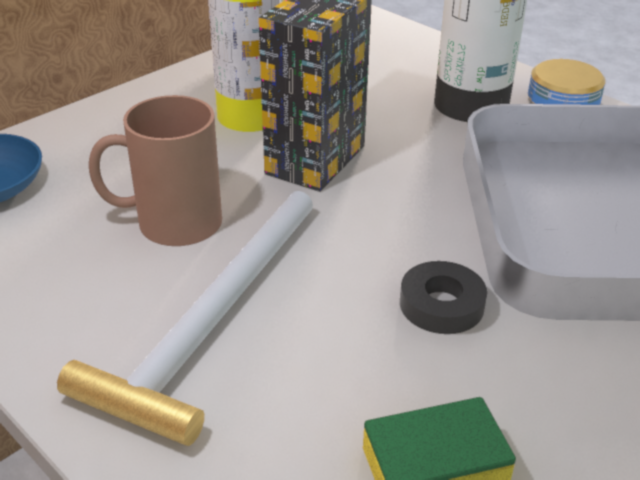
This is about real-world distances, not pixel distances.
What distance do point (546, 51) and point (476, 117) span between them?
184.6cm

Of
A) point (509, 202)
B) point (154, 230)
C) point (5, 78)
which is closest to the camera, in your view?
point (154, 230)

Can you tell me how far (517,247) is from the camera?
77.1 centimetres

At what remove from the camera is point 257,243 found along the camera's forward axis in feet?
2.415

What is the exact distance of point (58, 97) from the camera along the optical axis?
113.3cm

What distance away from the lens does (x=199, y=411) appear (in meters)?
0.590

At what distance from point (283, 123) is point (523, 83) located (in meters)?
0.368

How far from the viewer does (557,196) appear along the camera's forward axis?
0.837 metres

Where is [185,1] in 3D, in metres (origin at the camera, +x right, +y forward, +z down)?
(-0.194, 1.213, -0.344)

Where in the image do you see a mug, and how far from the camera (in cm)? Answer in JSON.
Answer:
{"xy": [168, 169], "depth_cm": 72.1}

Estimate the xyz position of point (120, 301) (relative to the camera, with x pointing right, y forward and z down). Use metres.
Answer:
(-0.169, 0.712, 0.052)

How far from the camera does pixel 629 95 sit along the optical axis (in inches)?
93.25

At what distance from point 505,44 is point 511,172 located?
14.4 centimetres

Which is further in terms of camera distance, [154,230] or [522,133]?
[522,133]

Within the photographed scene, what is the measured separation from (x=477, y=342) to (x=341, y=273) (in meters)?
0.137

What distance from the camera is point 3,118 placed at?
3.569 ft

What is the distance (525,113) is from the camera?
0.898 m

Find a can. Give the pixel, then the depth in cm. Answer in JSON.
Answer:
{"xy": [566, 83], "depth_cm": 96.0}

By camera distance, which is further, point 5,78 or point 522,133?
point 5,78
